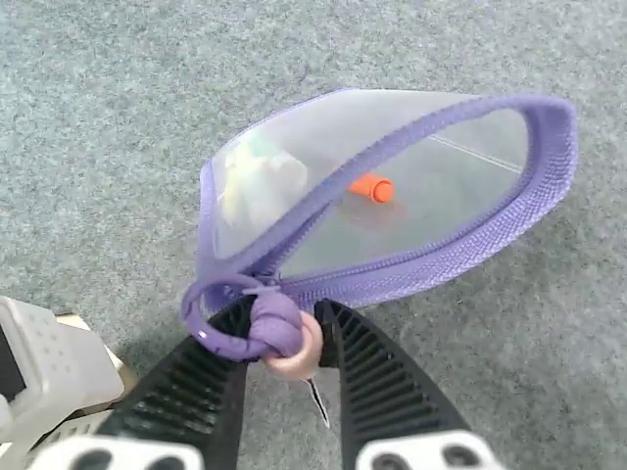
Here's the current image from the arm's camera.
Operator: The purple pouch at pixel (441,210): more than 200 mm from the lens or not?
Robot: yes
Operator: Now find how far the spot at (491,225) is from the spot at (368,198).
Robot: That's roughly 128 mm.
Operator: Checking: how far is the spot at (491,225) from my camera right now?
Robot: 165 mm.
Operator: Please identify which of the spot at (368,198) and the spot at (187,407) is nearest the camera.
Robot: I'd say the spot at (187,407).
Operator: Distance of the spot at (153,70) from the lens?
Robot: Looks like 336 mm.
Operator: How far does the camera sit from the spot at (478,240)?
Robot: I'd say 164 mm.
Operator: distance from camera to the spot at (513,321)?
Robot: Estimated at 267 mm.
